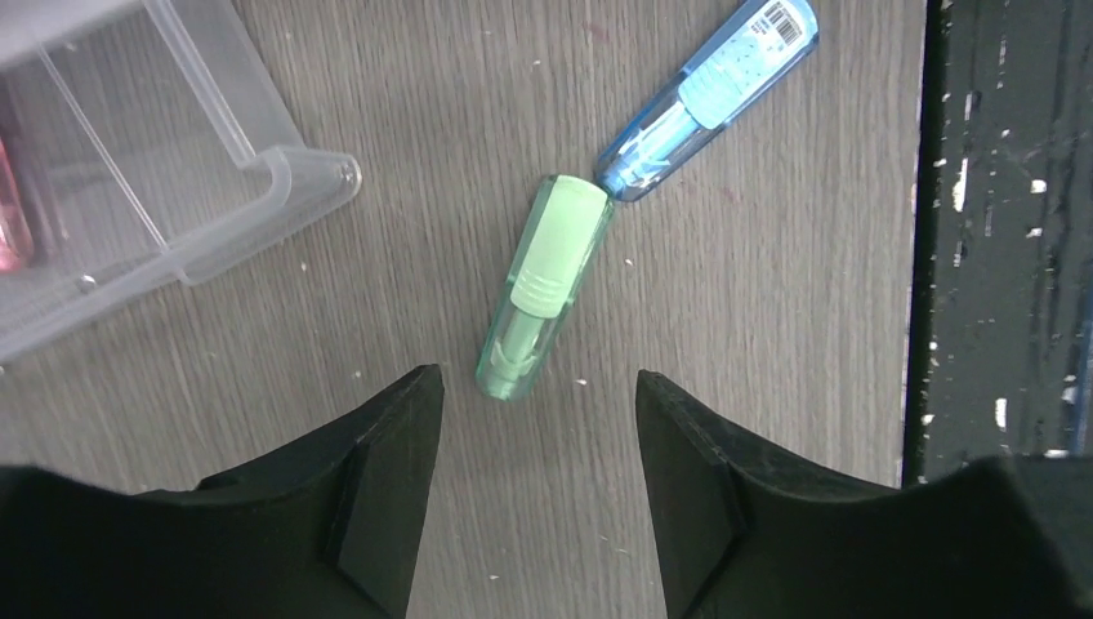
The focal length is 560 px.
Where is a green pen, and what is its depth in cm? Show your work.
Pixel: (571, 212)
Edges: (499, 399), (583, 181)
Span in pixels = √((583 - 499)² + (399 - 181)²) = 234 px
Real span ≈ 8.4 cm
Distance from the camera = focal length × real span / span in pixels = 560 × 8.4 / 234 = 20.1 cm
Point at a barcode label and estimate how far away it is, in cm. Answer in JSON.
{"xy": [784, 25], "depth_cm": 17.6}
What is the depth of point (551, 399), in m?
0.219
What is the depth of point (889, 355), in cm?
21.7
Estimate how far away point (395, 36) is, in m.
0.188
